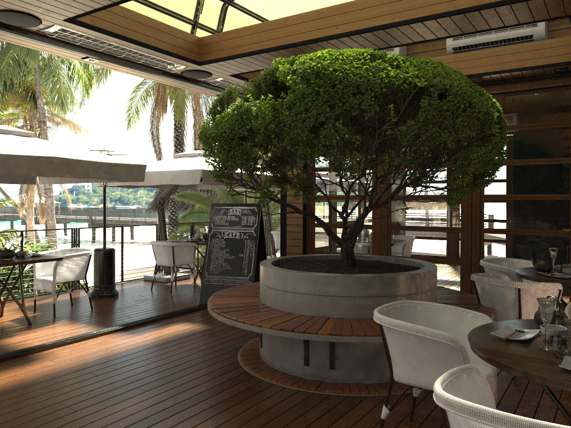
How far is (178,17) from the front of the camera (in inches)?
214

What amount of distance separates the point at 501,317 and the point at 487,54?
3418 millimetres

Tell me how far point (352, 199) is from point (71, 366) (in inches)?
186

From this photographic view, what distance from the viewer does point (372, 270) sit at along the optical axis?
14.2 ft

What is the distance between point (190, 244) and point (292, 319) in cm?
441

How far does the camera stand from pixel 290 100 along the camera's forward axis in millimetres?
3335

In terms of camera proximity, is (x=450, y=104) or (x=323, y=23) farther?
(x=323, y=23)

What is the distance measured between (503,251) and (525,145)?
1.40 m

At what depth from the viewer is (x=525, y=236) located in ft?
21.0

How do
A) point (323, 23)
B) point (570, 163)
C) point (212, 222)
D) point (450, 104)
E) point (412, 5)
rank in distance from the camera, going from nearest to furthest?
1. point (450, 104)
2. point (412, 5)
3. point (323, 23)
4. point (570, 163)
5. point (212, 222)

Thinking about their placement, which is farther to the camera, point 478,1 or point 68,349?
point 68,349

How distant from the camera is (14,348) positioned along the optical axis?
15.7ft

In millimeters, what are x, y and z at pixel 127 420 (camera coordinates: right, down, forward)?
(-1020, 1335, 3245)

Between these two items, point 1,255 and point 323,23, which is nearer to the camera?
point 323,23

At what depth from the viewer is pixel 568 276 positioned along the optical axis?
4374mm

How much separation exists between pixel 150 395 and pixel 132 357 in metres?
0.99

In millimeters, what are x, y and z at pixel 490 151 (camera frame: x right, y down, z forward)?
(1484, -455, 3595)

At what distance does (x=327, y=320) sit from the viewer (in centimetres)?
381

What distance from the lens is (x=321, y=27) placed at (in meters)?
4.76

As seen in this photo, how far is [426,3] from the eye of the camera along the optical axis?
420 centimetres

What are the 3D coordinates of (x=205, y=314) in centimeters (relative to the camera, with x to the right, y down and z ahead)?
(-100, 126, 624)

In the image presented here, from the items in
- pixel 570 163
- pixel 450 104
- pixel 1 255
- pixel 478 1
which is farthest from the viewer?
pixel 570 163

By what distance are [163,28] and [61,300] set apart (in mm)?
4193
